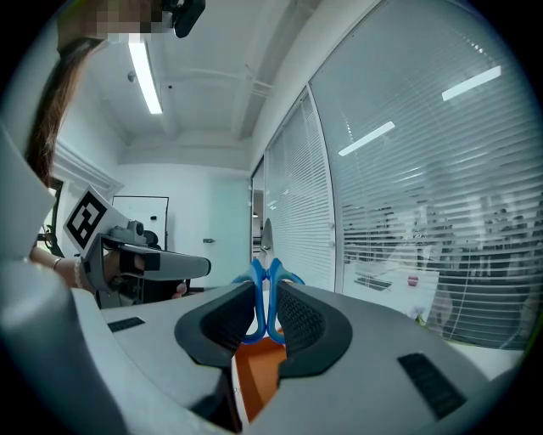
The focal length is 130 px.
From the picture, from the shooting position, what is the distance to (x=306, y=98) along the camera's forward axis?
2.814 ft

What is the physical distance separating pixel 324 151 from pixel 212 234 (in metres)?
2.18

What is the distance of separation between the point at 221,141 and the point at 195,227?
6.356ft

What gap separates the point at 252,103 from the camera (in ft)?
6.37

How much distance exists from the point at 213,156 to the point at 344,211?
2720mm

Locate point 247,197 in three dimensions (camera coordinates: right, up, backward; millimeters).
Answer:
(-461, 384, -2523)

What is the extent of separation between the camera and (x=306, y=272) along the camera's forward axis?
80.3 cm

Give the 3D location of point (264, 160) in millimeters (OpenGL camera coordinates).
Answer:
(-89, 824, -1779)

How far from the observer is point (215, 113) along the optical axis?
2.05 metres

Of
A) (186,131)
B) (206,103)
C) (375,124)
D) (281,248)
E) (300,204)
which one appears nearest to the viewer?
(375,124)

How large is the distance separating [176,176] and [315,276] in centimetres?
278.3

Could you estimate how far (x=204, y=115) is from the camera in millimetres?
2052

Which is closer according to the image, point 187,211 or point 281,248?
point 281,248

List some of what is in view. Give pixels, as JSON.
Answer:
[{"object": "blue handles", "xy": [259, 280]}]

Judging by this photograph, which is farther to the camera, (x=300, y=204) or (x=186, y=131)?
(x=186, y=131)

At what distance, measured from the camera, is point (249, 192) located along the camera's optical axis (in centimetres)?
255.1

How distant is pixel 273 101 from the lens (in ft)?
4.86

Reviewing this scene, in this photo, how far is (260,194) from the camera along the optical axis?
2614 mm
